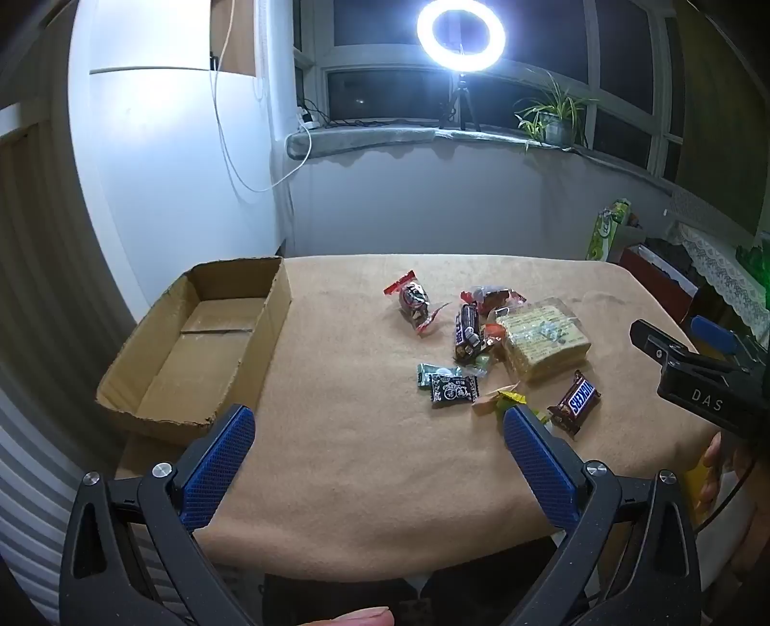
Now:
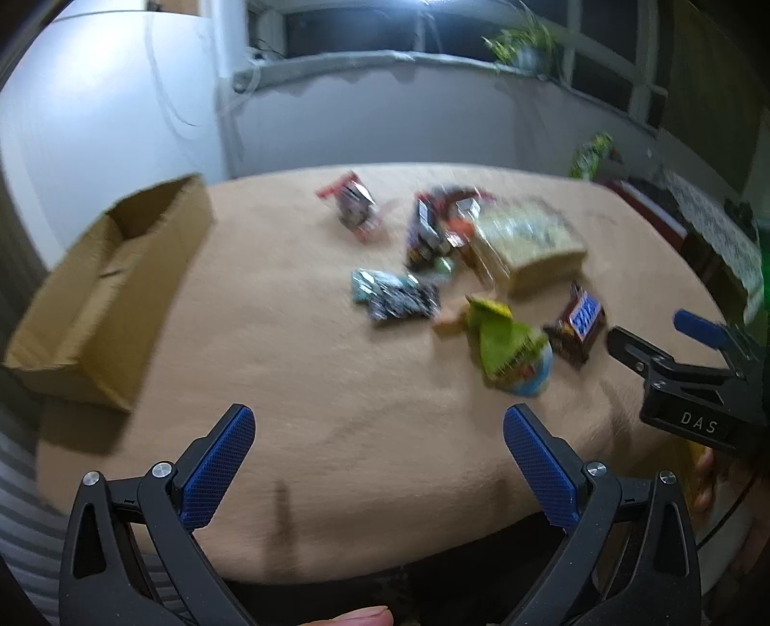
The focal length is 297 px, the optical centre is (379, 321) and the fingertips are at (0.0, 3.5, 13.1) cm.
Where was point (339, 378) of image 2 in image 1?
[408, 442]
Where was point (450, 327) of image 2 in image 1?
[485, 407]
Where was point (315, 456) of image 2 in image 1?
[392, 492]
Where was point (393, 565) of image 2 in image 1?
[430, 570]
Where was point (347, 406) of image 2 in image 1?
[414, 461]
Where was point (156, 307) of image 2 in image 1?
[259, 380]
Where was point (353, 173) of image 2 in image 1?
[411, 272]
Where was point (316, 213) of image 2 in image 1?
[380, 304]
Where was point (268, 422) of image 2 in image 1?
[359, 470]
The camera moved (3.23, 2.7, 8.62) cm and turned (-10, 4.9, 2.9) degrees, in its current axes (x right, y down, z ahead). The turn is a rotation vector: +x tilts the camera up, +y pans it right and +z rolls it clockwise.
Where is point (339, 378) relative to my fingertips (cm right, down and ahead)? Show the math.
Match in image 1: (408, 442)
Lens distortion: too large to triangulate
Depth ≈ 17.1 cm
Right of the camera = (x - centre x) * depth / focal length = (339 - 379) * 17.1 / 297 = -2.3 cm
Down from the camera = (y - centre y) * depth / focal length = (378 - 321) * 17.1 / 297 = 3.3 cm
Offset = (right, down, depth) - fingertips = (-2.3, 3.3, 17.1) - (0.0, 3.5, 13.1) = (-2.3, -0.2, 4.0) cm
Would closing now pinch that exact spot? no
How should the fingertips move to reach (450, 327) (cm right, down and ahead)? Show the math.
Match in image 1: (485, 407)
Lens distortion: too large to triangulate
Depth ≈ 19.5 cm
Right of the camera = (x - centre x) * depth / focal length = (450 - 379) * 19.5 / 297 = 4.7 cm
Down from the camera = (y - centre y) * depth / focal length = (327 - 321) * 19.5 / 297 = 0.4 cm
Offset = (right, down, depth) - fingertips = (4.7, 0.4, 19.5) - (0.0, 3.5, 13.1) = (4.7, -3.1, 6.4) cm
Would closing now pinch that exact spot? no
